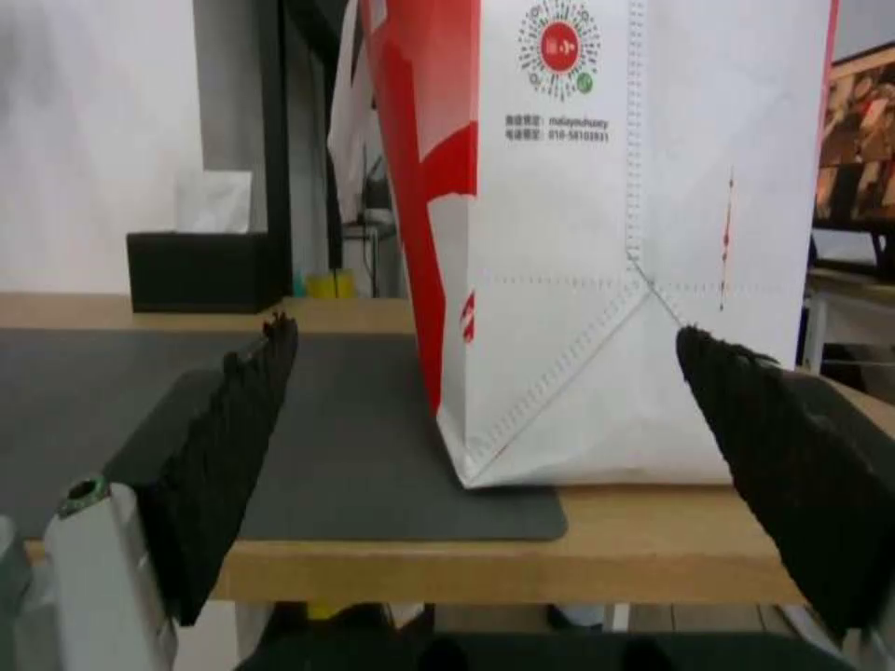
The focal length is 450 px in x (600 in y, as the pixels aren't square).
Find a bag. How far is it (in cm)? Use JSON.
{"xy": [578, 232], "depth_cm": 25.3}
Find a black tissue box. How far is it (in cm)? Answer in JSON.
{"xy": [201, 271], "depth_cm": 70.4}
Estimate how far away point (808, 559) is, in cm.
8.1
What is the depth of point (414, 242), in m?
0.296
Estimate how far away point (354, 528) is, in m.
0.255
